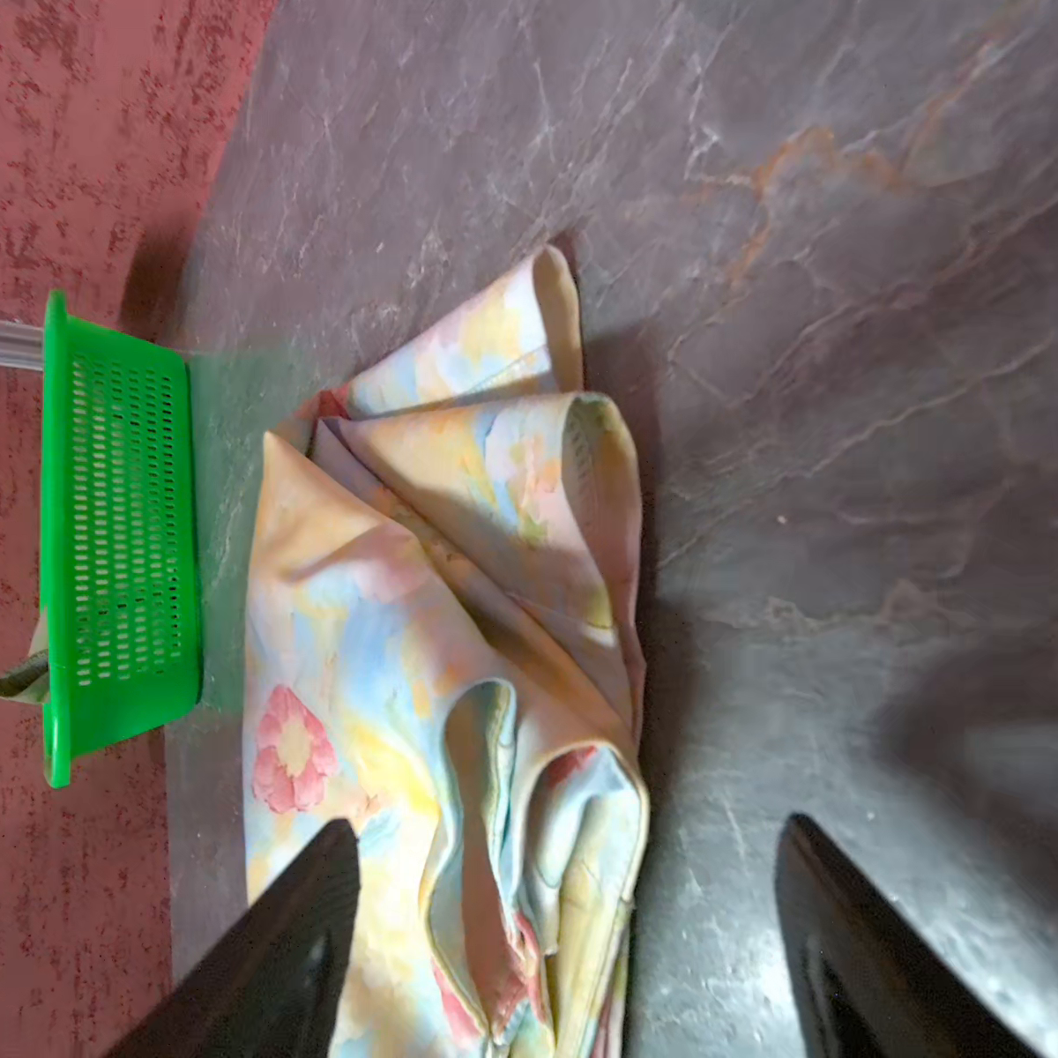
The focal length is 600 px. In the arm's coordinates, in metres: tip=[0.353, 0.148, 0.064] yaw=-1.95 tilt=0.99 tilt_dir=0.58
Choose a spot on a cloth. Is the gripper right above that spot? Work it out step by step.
Cloth: at (443, 648)
Spot straight below the gripper: (737, 772)
Error right in the picture ≈ -0.042 m
Error up in the picture ≈ 0.024 m
Picture right, in the arm's axes = (cos(yaw), sin(yaw)) = (cos(-1.95), sin(-1.95)) = (-0.370, -0.929)
Picture up, in the arm's axes = (-sin(yaw), cos(yaw)) = (0.929, -0.370)
Move = error right · picture right + error up · picture up = -0.042 · (-0.370, -0.929) + 0.024 · (0.929, -0.370) = (0.038, 0.030) m
Goal = tip + move = (0.353, 0.148) + (0.038, 0.030) = (0.391, 0.178) m
Length of the move = √(0.038² + 0.030²) = 0.048 m
Lined up (within 0.02 m)? 0.048 ≥ 0.02, so no
